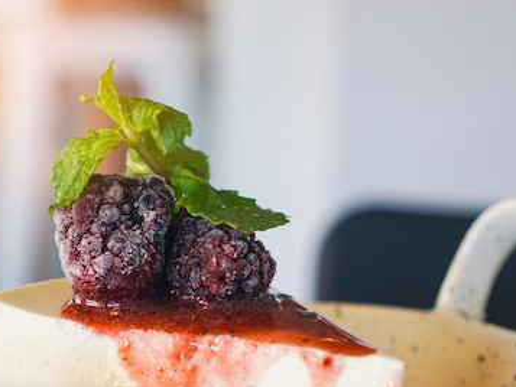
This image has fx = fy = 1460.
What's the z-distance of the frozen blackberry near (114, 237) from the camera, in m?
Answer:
Roughly 0.290 m.
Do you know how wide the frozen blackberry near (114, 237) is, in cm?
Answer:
Roughly 2.3 cm.
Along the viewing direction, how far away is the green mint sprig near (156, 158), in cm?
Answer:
Roughly 31.1 cm.
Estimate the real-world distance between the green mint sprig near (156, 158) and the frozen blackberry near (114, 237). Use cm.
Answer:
Roughly 2.8 cm.
